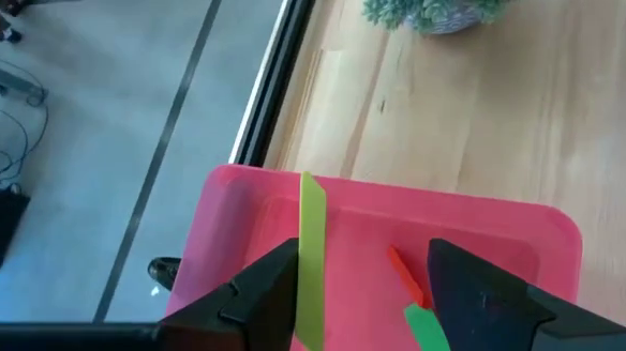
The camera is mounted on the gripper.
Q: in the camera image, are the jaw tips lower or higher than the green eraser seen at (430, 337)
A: Higher.
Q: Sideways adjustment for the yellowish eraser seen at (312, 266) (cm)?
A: Left: 1.8cm.
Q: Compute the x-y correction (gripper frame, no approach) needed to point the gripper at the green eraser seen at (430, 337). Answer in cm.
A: Right: 5.2cm and down: 11.9cm.
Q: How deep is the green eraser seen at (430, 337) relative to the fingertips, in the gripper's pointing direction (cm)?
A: ~9.5cm.
